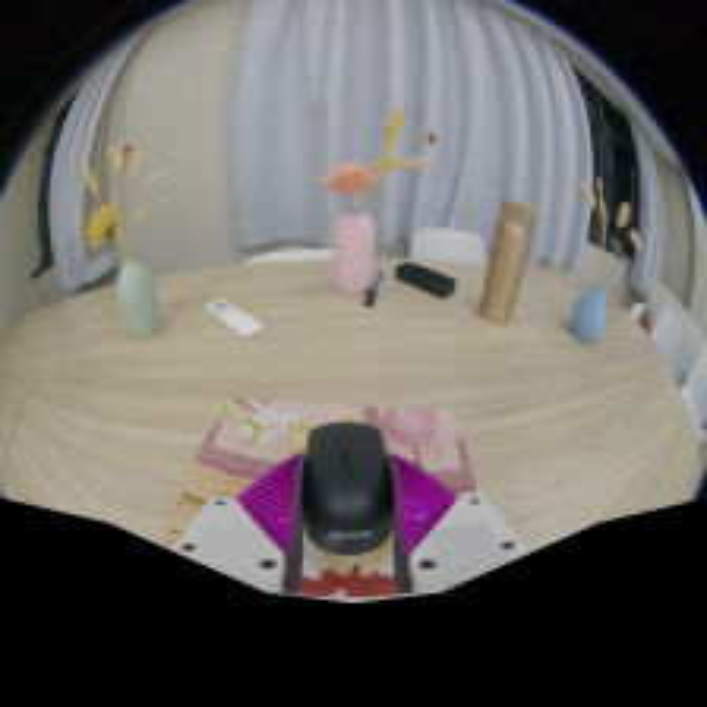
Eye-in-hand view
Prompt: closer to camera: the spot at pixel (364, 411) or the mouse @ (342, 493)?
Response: The mouse @ (342, 493).

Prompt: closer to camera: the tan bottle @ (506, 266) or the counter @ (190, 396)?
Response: The counter.

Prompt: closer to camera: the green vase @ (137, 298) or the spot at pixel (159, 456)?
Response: The spot at pixel (159, 456).

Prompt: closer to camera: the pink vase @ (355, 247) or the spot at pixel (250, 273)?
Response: The pink vase @ (355, 247).

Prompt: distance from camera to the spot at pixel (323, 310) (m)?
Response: Approx. 0.444 meters.

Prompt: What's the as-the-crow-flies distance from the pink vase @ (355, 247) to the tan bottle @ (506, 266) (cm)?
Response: Approx. 24.7 centimeters.

